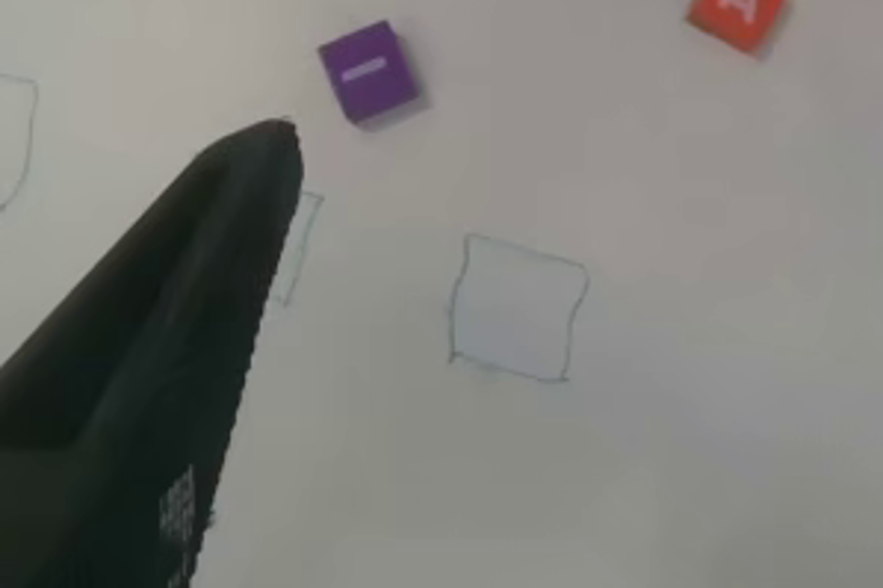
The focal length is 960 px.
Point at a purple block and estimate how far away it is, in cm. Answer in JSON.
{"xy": [370, 78], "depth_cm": 36.7}
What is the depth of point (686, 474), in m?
0.38
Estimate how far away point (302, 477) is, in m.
0.37
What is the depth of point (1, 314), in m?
0.36
